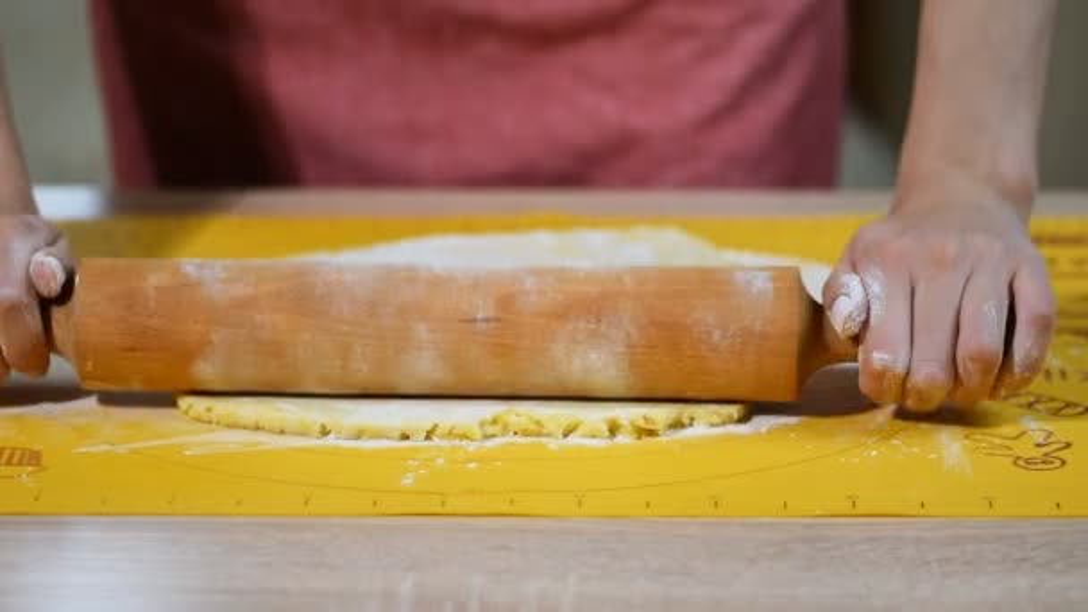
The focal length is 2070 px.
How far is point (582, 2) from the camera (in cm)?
100.5
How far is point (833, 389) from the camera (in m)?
0.726
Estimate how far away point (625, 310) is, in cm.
68.9
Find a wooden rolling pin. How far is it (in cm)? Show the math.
Position in the image: (442, 331)
Edge pixels: (49, 317), (850, 346)
Apparent size = √((850 - 49)² + (346 - 317)²) = 802 px
True size ≈ 27.0 cm
Depth = focal length · true size / apparent size = 2070 · 27.0 / 802 = 69.7 cm
